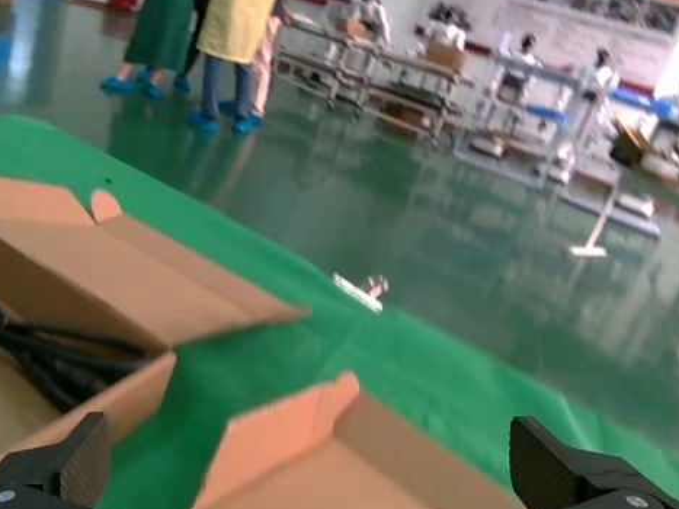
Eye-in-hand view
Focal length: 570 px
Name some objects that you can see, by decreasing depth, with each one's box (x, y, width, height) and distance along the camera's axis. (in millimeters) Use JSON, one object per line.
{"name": "brown cardboard box", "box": [336, 19, 30, 20], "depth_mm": 5297}
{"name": "brown cardboard box", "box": [381, 102, 48, 36], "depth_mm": 5052}
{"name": "brown cardboard box", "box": [426, 41, 41, 33], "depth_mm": 4743}
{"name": "brown cardboard box", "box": [609, 122, 44, 45], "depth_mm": 2929}

